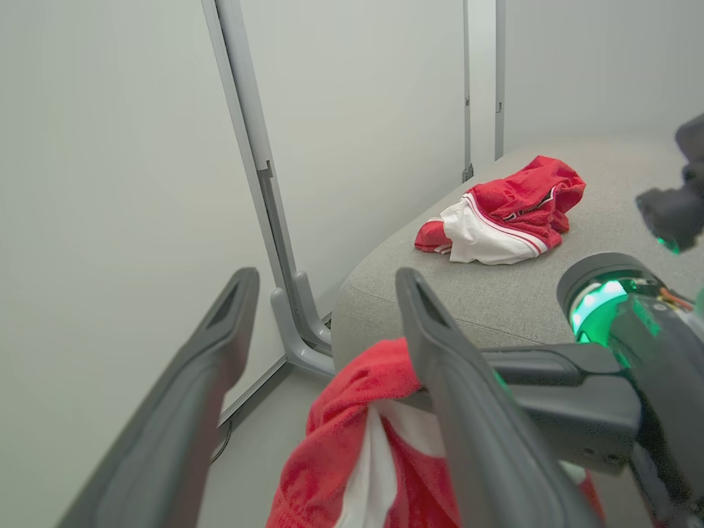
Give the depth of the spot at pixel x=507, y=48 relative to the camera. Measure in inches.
Looks like 49 inches.
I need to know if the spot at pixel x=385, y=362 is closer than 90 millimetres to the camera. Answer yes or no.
no
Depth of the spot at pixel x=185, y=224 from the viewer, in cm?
It's roughly 57 centimetres from the lens.
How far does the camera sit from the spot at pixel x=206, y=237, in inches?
About 24 inches.
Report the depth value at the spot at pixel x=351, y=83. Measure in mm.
The camera is 849 millimetres from the spot at pixel x=351, y=83.
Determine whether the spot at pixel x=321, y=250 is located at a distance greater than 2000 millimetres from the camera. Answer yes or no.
no
